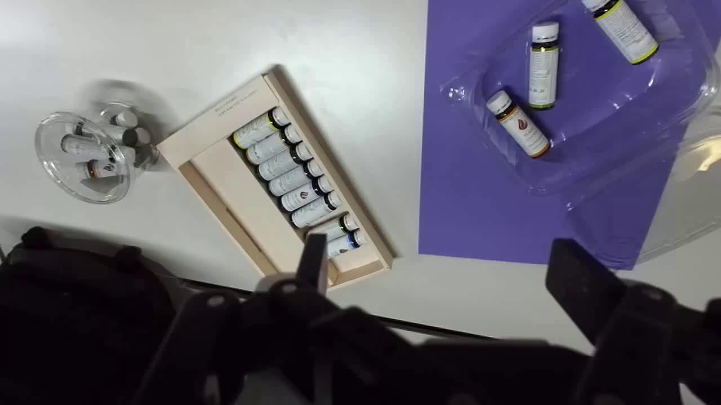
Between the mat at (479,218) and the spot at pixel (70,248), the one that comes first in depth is the mat at (479,218).
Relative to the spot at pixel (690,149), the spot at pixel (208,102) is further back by 74 millimeters.
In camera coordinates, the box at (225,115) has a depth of 482 millimeters.
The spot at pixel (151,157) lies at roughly 538 millimeters from the camera.
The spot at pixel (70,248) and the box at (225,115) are 400 millimeters apart.
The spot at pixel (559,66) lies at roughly 403 millimeters from the camera.
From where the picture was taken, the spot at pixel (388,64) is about 435 millimeters away.
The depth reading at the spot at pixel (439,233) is 529 millimeters.
